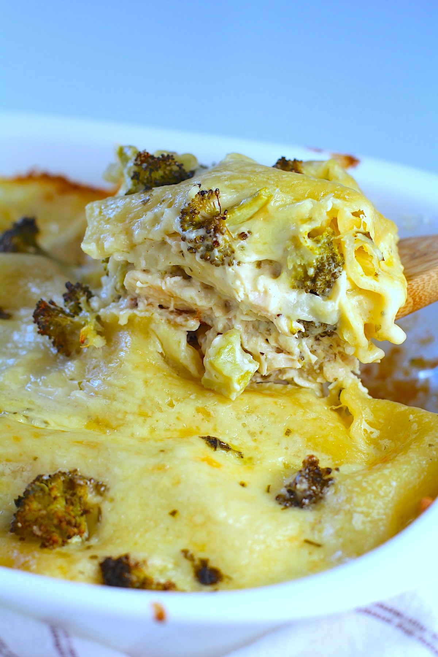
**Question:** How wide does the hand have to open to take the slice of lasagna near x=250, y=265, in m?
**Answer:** Roughly 0.096 meters.

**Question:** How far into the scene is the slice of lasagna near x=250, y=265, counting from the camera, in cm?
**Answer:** Close to 26.9 centimeters.

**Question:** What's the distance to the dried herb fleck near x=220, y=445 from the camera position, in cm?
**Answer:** That's 27.0 centimeters.

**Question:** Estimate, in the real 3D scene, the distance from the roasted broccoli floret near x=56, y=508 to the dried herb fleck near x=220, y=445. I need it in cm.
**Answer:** I'd say 5.2 centimeters.

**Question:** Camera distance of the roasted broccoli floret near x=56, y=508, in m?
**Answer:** About 0.245 meters.

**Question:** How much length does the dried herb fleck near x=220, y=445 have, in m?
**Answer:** I'd put the dried herb fleck near x=220, y=445 at 0.014 meters.

